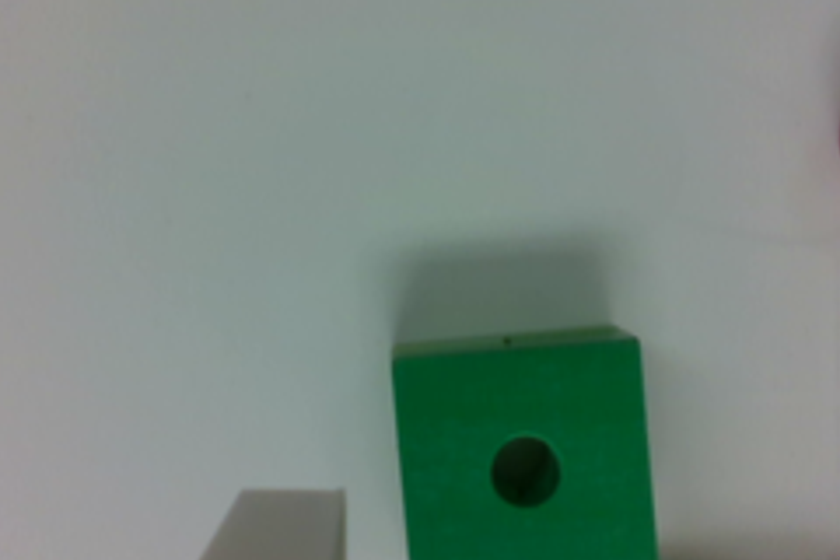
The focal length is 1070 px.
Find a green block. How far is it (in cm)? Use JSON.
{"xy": [523, 428], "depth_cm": 25.7}
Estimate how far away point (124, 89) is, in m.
0.281
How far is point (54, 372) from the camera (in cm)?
28.4
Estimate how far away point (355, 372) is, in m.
0.284
